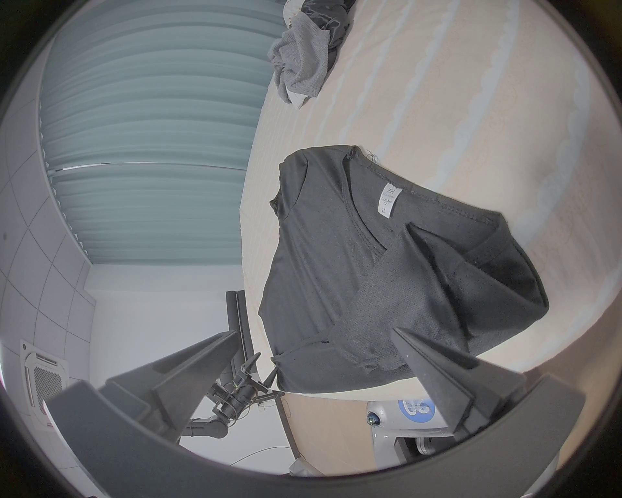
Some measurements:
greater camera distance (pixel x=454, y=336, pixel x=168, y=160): pixel x=168, y=160
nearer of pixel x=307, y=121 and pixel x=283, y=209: pixel x=307, y=121
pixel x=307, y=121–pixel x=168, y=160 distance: 164 centimetres
